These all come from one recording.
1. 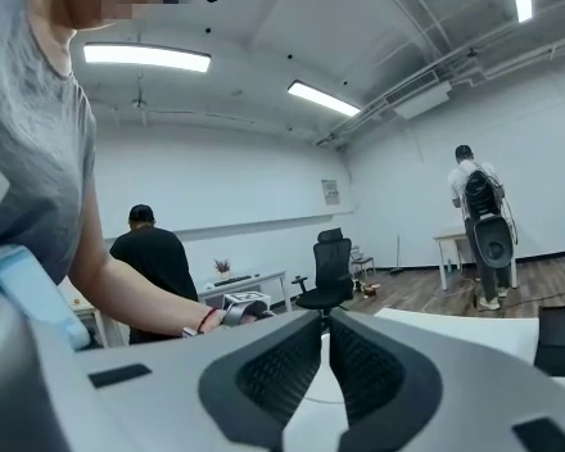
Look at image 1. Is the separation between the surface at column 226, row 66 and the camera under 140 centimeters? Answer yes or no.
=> no
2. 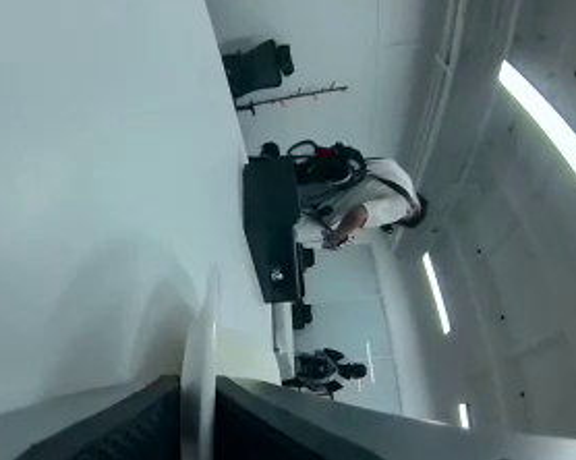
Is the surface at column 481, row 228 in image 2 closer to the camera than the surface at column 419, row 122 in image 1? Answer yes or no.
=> no
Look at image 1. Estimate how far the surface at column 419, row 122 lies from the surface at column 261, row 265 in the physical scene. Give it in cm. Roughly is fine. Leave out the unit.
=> 383
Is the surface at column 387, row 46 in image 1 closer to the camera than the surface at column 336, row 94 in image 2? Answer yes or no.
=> yes
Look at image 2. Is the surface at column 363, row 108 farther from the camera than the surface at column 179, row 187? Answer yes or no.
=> yes
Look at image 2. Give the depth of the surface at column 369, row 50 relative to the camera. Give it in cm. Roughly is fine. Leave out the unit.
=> 347
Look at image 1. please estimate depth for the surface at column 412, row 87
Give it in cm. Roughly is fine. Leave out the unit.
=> 203
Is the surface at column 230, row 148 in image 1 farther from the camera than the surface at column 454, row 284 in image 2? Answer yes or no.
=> no
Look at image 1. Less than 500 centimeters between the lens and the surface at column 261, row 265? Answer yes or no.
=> yes
